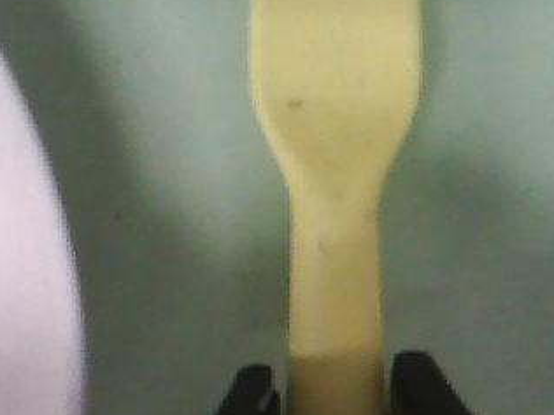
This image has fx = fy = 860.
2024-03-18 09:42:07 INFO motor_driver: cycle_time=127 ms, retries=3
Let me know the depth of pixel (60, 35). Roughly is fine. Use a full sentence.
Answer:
From the viewpoint of this photo, pixel (60, 35) is 5 inches away.
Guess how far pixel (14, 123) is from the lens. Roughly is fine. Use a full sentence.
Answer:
Relative to the camera, pixel (14, 123) sits at a depth of 5 inches.
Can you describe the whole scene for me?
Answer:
A yellow object with a narrow handle that widens toward the top lies over a plain greyish-green surface. Part of a pale pinkish-white object with a curved edge shows at the left, and two dark gripper tips are at the bottom. The image is soft and a bit blurry.
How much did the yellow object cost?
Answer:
The photo can't tell me its price.
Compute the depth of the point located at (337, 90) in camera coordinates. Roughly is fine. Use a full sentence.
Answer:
In camera coordinates, the point located at (337, 90) has a depth of 5 inches.
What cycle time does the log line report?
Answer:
The log line reports a cycle time of 127 ms.
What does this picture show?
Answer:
It shows a blurry close-up of a pale yellow utensil-like object with a narrow handle and a wider end, over a dull green surface.
